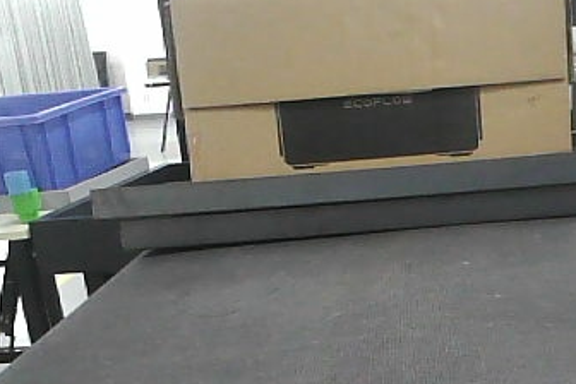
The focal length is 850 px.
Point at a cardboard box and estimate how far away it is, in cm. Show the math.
Position in the image: (432, 67)
Endpoints: (182, 91), (568, 57)
Size in the image = √((568 − 182)² + (91 − 57)²) = 387 px
Real size ≈ 46.4 cm
Distance from the camera = focal length × real size / size in the image = 850 × 46.4 / 387 = 101.9 cm
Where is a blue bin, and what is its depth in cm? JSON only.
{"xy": [64, 136], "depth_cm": 167.3}
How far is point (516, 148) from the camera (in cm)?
102.7
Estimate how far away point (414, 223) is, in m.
1.037
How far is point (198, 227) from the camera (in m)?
1.045
